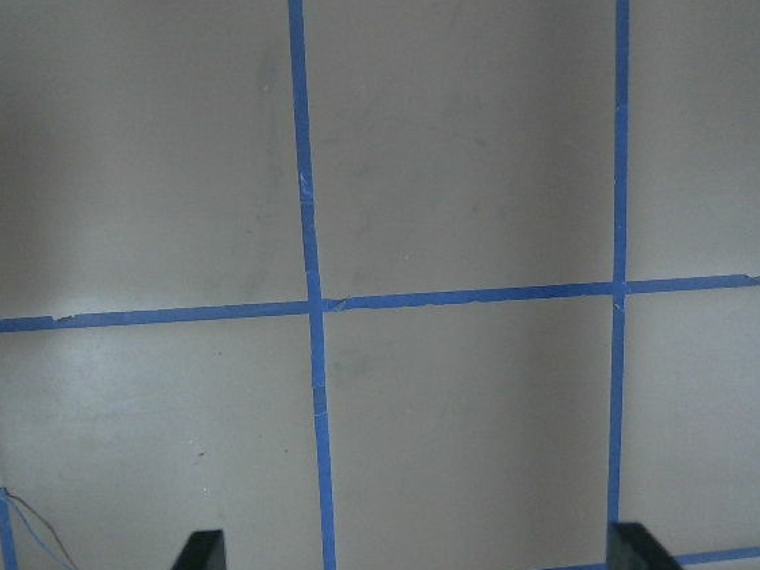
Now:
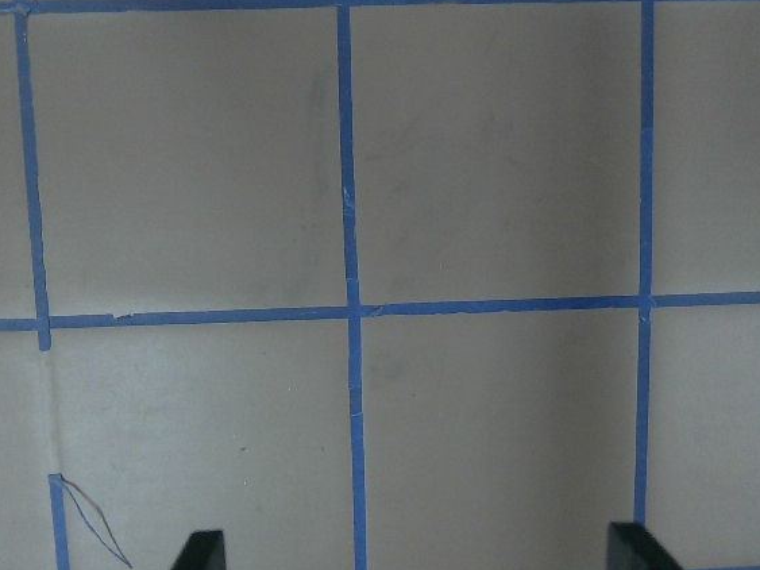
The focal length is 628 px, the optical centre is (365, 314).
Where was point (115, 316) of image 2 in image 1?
[55, 318]
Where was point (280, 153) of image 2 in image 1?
[229, 136]
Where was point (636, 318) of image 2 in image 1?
[610, 305]
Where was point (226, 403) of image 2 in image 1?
[180, 407]
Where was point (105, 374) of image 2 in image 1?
[47, 381]
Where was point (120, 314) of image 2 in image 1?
[60, 315]
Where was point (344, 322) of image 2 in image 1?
[306, 317]
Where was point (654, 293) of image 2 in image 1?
[628, 279]
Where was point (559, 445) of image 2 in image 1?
[532, 437]
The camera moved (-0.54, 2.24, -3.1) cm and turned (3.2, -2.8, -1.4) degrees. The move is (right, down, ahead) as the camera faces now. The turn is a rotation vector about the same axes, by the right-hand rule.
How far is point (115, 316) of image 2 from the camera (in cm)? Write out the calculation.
Same point in image 1: (55, 318)
Lens distortion: small
Without the rotation = (55, 318) rotated by (-3.2, 2.8, 1.4) degrees = (91, 346)
Disparity in y = 346 - 316 = 30 px
Pixels from centre = 346 - 314 = 32 px
Depth = (focal length * move down - pixels from centre * move ahead) / disparity = (628 * 2.24 - 32 * (-3.1)) / 30 = (1406.72 - (-99.2)) / 30 = 1505.92 / 30 = 50.2 cm
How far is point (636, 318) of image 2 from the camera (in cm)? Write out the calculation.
Same point in image 1: (610, 305)
Lens distortion: small
Without the rotation = (610, 305) rotated by (-3.2, 2.8, 1.4) degrees = (646, 347)
Disparity in y = 347 - 318 = 29 px
Pixels from centre = 347 - 314 = 33 px
Depth = (focal length * move down - pixels from centre * move ahead) / disparity = (628 * 2.24 - 33 * (-3.1)) / 29 = (1406.72 - (-102.3)) / 29 = 1509.02 / 29 = 52.0 cm
